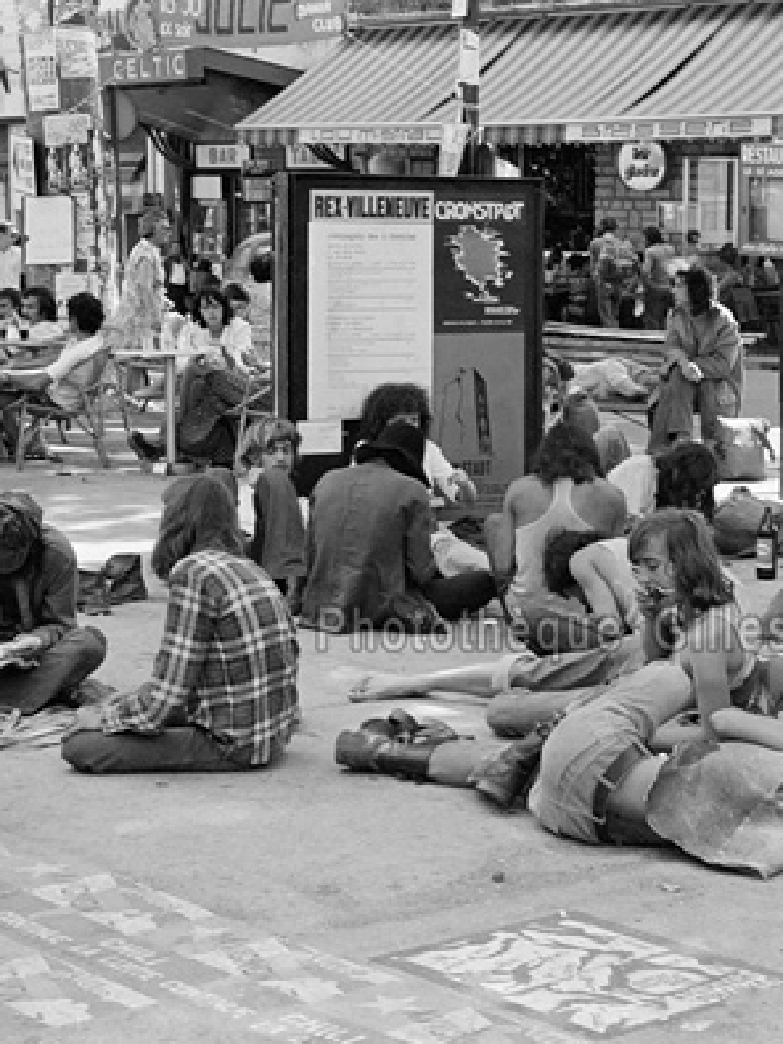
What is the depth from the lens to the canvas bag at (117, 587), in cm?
1058.6
